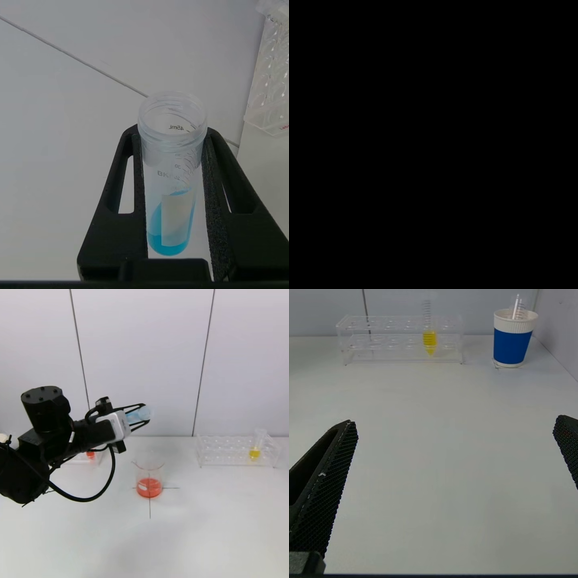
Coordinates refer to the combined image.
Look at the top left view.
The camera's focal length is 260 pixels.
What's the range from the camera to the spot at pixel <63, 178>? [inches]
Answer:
approx. 14.8 inches
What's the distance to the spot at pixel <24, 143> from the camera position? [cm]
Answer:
approx. 36.8 centimetres
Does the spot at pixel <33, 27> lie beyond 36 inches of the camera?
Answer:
no
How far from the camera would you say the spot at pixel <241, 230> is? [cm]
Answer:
approx. 7.2 centimetres
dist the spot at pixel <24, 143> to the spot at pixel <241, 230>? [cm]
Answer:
approx. 35.7 centimetres
